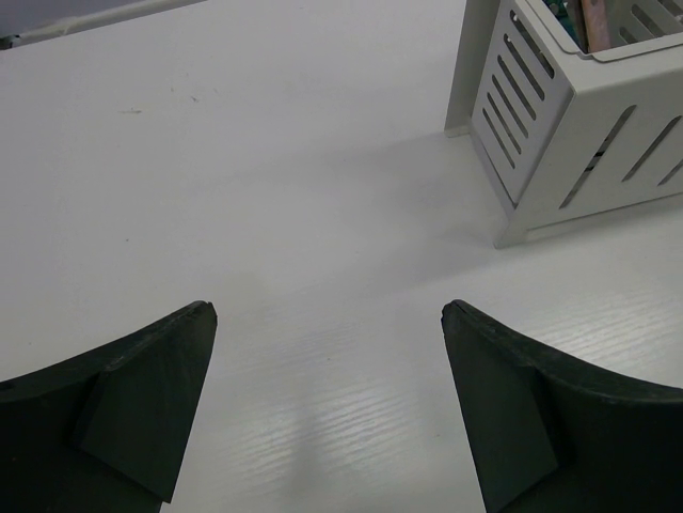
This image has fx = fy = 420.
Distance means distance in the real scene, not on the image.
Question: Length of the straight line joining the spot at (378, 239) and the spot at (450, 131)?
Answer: Roughly 108 millimeters.

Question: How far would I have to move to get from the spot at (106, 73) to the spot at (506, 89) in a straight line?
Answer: Approximately 356 millimeters.

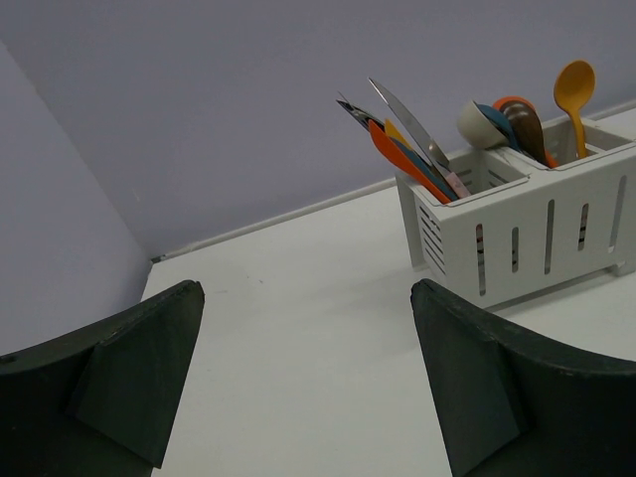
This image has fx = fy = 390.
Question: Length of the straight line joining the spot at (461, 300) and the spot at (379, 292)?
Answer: Roughly 326 millimeters.

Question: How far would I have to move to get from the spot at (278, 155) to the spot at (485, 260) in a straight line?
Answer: Approximately 393 millimeters.

